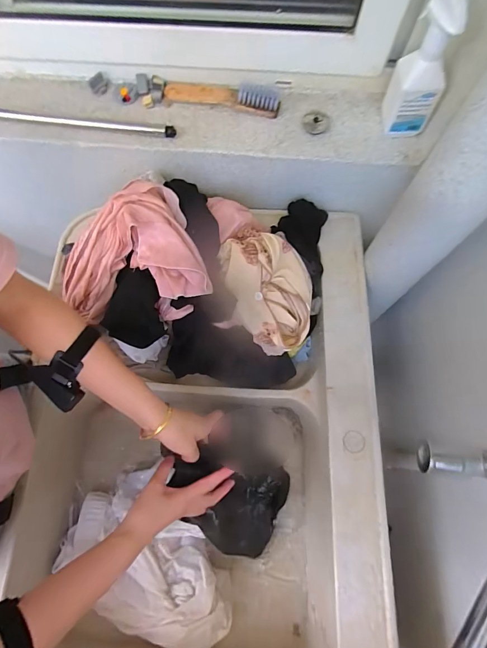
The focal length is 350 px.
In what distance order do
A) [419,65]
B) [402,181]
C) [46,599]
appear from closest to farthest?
[46,599], [419,65], [402,181]

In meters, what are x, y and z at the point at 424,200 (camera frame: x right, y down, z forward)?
(0.238, -0.163, 0.476)

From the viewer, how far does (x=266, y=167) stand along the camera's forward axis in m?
0.623

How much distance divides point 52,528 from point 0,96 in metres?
0.800

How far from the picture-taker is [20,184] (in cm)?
68.2

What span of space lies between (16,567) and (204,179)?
0.761 m

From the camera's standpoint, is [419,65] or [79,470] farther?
[79,470]

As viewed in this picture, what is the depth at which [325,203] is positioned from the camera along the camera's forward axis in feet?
2.357

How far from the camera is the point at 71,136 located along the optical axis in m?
0.591

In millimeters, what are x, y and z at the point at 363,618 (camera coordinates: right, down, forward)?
(167, 409, 504)

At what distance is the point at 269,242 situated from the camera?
0.595 metres

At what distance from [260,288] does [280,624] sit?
60.6 cm

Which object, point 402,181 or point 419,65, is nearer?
point 419,65

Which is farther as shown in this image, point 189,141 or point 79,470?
point 79,470

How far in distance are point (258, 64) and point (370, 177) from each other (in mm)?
270

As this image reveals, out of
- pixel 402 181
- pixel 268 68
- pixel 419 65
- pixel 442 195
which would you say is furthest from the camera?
pixel 402 181

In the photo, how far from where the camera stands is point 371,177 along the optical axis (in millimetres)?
638

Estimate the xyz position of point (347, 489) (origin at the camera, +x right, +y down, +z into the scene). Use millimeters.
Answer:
(163, 260, 567)

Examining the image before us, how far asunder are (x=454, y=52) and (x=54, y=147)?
25.85 inches

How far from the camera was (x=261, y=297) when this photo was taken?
598mm

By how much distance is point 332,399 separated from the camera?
0.605 m

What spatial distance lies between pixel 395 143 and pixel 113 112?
48.7cm

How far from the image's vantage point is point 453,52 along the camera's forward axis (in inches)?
21.10
